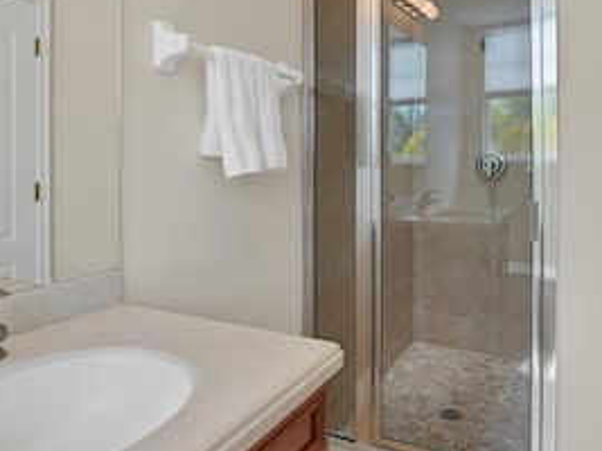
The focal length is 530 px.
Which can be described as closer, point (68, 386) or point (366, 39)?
point (68, 386)

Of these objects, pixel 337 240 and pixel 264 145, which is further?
pixel 337 240

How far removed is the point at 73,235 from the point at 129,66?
17.3 inches

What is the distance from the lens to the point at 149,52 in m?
1.33

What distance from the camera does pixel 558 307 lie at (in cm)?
166

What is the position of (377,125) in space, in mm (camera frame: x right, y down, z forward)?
(300, -414, 2096)

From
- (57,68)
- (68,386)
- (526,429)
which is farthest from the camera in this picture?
(526,429)

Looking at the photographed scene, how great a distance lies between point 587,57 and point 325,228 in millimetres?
1106

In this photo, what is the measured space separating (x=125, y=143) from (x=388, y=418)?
154 cm

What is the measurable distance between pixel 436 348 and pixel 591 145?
48.9 inches

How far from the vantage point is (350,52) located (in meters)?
2.08

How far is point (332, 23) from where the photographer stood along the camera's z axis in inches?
81.9

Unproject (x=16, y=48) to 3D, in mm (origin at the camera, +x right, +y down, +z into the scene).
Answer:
(-596, -375, 1057)

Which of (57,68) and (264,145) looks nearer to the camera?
(57,68)

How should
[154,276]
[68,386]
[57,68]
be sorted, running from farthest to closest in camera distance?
[154,276] > [57,68] > [68,386]

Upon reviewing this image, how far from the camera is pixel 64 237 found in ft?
3.87

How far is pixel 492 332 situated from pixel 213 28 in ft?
5.20

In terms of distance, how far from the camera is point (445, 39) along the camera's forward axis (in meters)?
2.02

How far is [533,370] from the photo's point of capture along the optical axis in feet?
6.11

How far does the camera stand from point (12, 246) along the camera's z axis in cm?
109

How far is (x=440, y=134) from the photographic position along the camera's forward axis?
82.3 inches

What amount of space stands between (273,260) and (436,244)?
0.74 meters

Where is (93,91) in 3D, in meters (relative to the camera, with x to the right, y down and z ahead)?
(-0.49, -0.32, 1.21)
